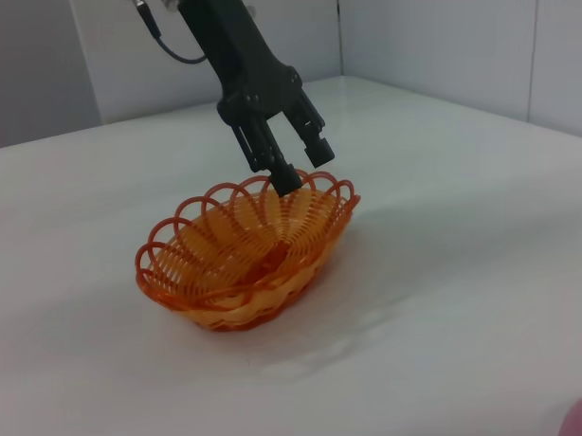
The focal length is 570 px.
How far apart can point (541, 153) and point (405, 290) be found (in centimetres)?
26.8

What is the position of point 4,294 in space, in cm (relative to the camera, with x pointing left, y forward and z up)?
(20.3, 41.3, -5.4)

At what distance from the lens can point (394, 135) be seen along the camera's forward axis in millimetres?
642

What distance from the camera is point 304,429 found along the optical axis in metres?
0.27

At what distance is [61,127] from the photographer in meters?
0.88

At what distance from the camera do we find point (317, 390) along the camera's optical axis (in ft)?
0.95

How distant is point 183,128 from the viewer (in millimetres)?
763

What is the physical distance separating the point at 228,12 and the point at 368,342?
0.21 meters

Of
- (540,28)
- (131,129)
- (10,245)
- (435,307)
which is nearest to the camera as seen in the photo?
(435,307)

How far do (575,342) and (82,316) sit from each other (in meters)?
0.29

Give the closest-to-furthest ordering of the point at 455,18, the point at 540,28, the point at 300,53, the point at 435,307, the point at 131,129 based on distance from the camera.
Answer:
the point at 435,307 → the point at 540,28 → the point at 455,18 → the point at 131,129 → the point at 300,53

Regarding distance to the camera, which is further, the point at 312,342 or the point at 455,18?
the point at 455,18

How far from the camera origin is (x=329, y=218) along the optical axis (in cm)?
38.5

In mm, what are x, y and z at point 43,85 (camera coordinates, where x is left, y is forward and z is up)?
(366, 864, 196)

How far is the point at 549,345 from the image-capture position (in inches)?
11.84

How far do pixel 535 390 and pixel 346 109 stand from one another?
542 mm

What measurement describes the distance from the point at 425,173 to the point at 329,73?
472 mm

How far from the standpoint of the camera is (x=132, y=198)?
555mm

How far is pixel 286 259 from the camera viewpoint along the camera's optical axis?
1.273 ft

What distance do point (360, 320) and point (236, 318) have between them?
73 millimetres

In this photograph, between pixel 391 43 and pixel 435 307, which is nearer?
pixel 435 307

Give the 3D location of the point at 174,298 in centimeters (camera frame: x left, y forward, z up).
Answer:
(6.3, 31.4, -4.4)
